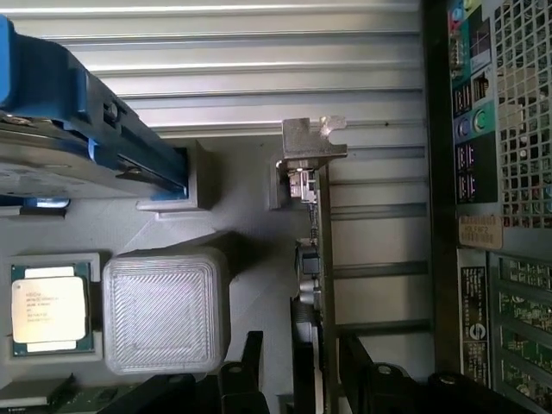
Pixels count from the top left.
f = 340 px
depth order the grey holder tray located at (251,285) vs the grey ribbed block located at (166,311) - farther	The grey holder tray
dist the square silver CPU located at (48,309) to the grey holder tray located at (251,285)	4.7in
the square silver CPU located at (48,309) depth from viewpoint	7.8in
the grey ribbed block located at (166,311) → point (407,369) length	8.1in
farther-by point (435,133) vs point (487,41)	1.4in
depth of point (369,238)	9.1in
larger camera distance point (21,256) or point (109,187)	Point (21,256)
